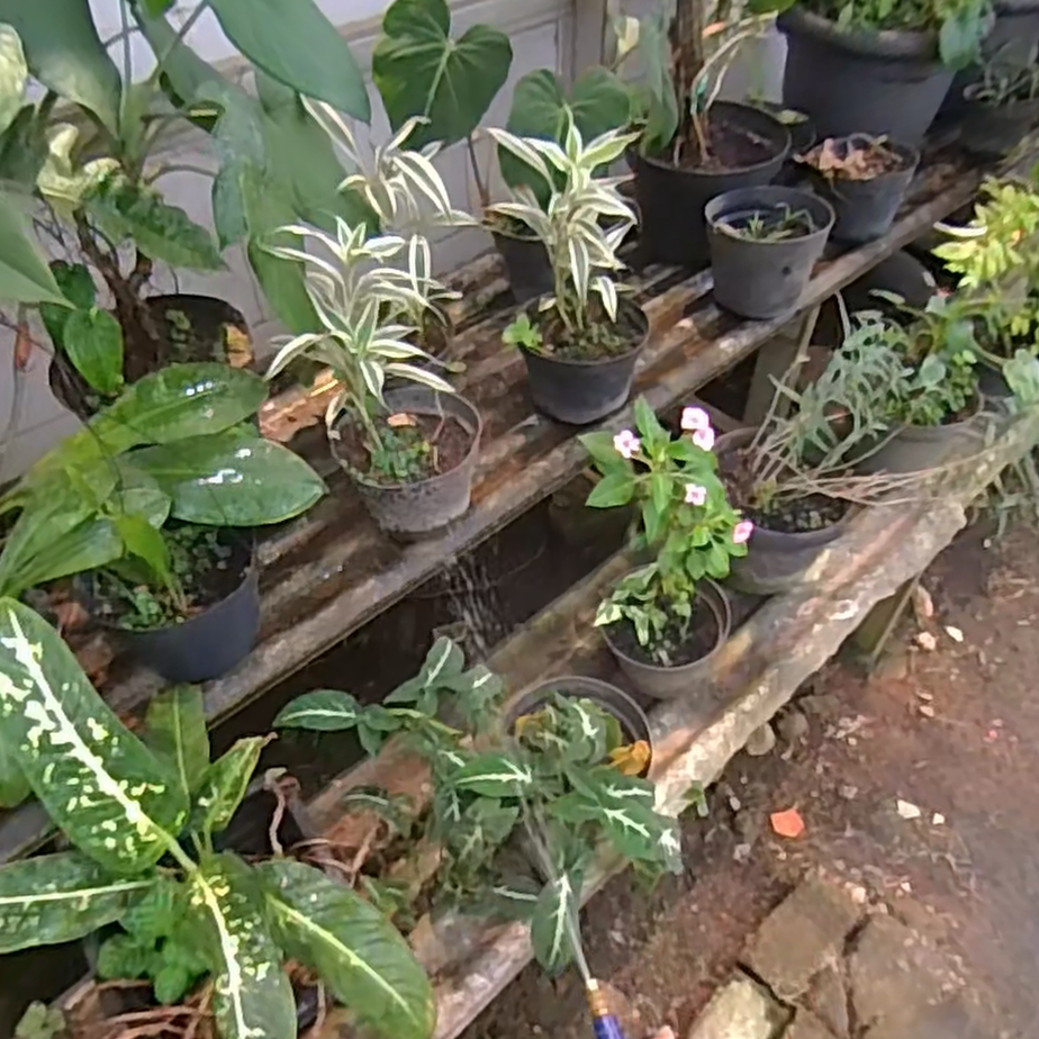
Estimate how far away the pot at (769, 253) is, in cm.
129.4
